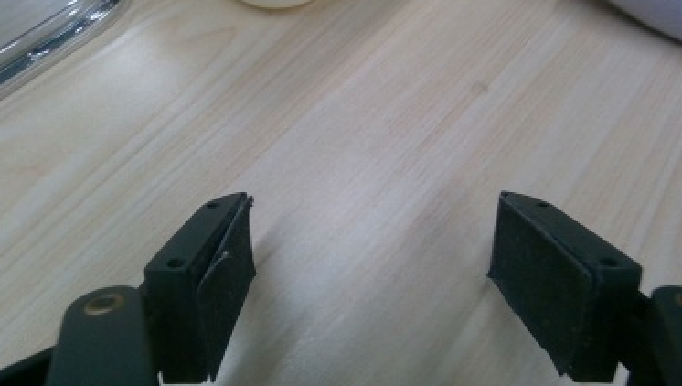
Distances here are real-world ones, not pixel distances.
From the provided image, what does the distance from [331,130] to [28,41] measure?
4.75 inches

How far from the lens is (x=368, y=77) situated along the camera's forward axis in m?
0.142

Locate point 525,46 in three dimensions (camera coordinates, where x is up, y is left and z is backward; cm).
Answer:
(5.5, -6.9, -15.0)

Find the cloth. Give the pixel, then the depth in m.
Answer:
[660, 4], 0.140 m

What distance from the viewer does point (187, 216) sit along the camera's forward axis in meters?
0.120

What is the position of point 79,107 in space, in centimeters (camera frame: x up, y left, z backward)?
(3.0, 9.1, -13.6)

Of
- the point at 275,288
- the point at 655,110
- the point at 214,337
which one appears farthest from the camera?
the point at 655,110

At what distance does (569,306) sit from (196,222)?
0.232 feet

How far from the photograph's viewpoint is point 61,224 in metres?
0.118

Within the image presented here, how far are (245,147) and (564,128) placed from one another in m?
0.107

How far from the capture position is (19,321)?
10.6cm

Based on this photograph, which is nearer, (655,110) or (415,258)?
(415,258)

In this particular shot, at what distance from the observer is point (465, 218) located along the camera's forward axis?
0.395ft

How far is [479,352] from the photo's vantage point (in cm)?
10.5

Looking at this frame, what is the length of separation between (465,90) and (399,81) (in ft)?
0.076

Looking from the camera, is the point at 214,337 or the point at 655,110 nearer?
the point at 214,337

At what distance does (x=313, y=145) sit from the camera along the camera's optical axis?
13.1 cm

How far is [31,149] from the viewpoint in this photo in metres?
0.128
